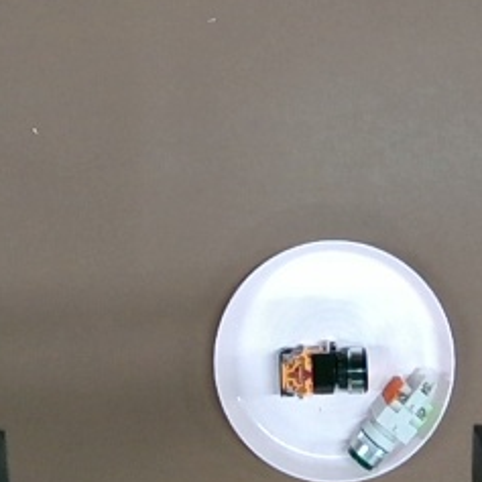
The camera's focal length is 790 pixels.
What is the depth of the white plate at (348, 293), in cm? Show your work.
Physical span ≈ 18.4 cm
Edges: (296, 477), (372, 249)
Span in the image = √((372 − 296)² + (477 − 249)²) = 240 px
Distance from the camera = focal length × physical span / span in the image = 790 × 18.4 / 240 = 60.6 cm
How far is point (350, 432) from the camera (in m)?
0.613
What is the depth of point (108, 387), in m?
0.619
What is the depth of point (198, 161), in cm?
63.2
